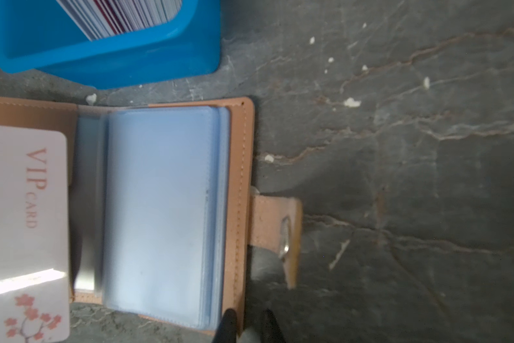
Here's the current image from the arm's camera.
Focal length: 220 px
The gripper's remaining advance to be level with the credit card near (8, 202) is 0.016 meters.
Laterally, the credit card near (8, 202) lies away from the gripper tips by 0.102 meters left.
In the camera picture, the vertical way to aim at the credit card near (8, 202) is up.
